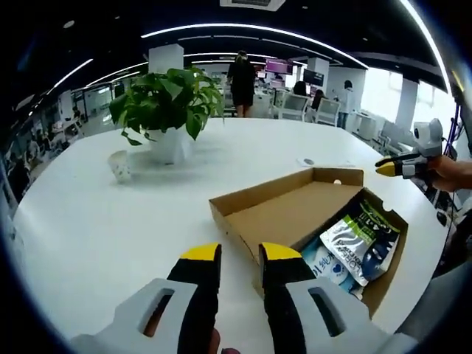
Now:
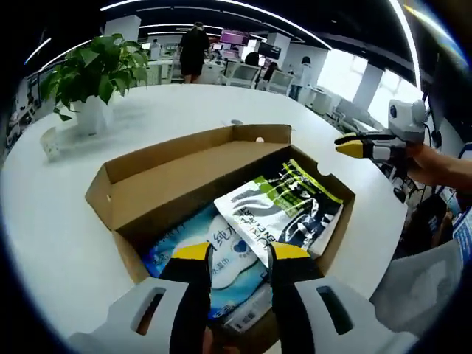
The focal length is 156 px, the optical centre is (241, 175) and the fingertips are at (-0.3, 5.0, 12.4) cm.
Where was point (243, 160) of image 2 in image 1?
[335, 203]
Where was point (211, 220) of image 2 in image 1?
[316, 249]
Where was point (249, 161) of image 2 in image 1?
[342, 204]
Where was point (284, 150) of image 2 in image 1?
[360, 192]
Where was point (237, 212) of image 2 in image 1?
[335, 243]
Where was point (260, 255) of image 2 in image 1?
[352, 273]
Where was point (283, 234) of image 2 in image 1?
[364, 257]
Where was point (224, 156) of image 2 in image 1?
[312, 197]
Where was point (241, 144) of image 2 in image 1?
[322, 186]
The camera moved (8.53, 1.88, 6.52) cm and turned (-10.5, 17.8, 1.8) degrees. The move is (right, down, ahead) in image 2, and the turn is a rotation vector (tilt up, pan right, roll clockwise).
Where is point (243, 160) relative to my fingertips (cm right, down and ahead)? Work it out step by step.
In image 1: (335, 203)
Lens distortion: too large to triangulate
Depth by eye ≈ 21.6 cm
Right of the camera = (x - centre x) · depth / focal length = (243 - 241) · 21.6 / 156 = 0.3 cm
Down from the camera = (y - centre y) · depth / focal length = (160 - 175) · 21.6 / 156 = -2.1 cm
From the fingertips = (right, down, depth) - fingertips = (0.3, -2.1, 21.6) - (-0.3, 5.0, 12.4) = (0.6, -7.1, 9.2) cm
Between the fingers? no
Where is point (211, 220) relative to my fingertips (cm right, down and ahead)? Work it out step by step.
In image 1: (316, 249)
Lens distortion: too large to triangulate
Depth by eye ≈ 18.0 cm
Right of the camera ≈ -3.7 cm
Down from the camera ≈ 5.3 cm
From the fingertips = (right, down, depth) - fingertips = (-3.7, 5.3, 18.0) - (-0.3, 5.0, 12.4) = (-3.4, 0.3, 5.6) cm
Between the fingers? no
